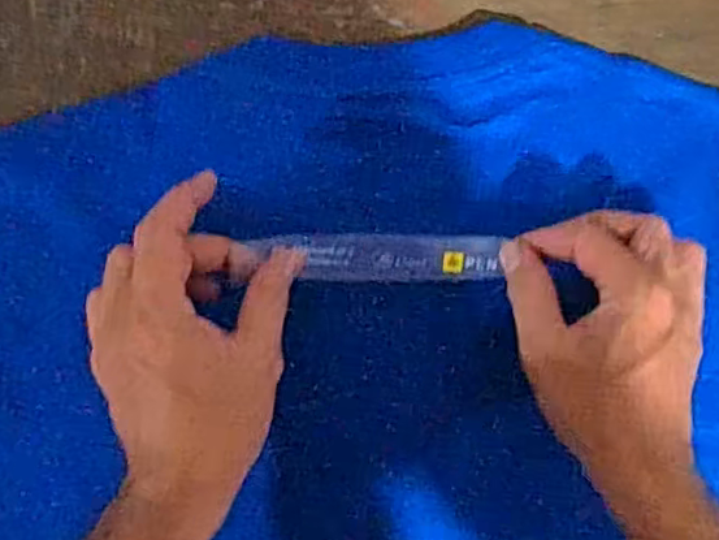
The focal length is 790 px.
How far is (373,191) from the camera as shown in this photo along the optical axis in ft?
1.431

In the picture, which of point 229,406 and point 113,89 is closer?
point 229,406

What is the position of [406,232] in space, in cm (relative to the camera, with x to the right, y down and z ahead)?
(2.6, -2.1, 43.3)

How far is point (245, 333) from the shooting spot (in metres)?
0.367

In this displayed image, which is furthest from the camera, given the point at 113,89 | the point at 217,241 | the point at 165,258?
the point at 113,89

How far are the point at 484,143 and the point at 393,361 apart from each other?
5.17 inches

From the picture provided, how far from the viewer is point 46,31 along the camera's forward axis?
0.425 meters

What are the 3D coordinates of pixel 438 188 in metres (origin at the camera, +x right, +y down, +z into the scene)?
(0.044, -0.046, 0.439)

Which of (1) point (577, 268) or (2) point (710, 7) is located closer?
(1) point (577, 268)

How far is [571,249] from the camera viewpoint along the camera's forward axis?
0.398 metres

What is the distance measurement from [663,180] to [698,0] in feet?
0.357

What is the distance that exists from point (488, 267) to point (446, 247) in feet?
0.081

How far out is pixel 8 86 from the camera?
1.385ft

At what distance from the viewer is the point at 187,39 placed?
1.424 feet

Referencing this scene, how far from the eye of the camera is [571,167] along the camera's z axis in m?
0.446

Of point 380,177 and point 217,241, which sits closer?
point 217,241

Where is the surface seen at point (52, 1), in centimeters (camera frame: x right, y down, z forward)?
(-16.4, -14.4, 42.5)

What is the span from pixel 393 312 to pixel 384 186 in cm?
7.0

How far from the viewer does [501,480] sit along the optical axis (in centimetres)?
43.2

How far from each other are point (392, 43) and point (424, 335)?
0.541 feet

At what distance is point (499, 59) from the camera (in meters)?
0.448

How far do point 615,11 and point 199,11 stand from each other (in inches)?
9.34

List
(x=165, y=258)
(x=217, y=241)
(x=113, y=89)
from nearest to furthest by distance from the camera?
(x=165, y=258) < (x=217, y=241) < (x=113, y=89)
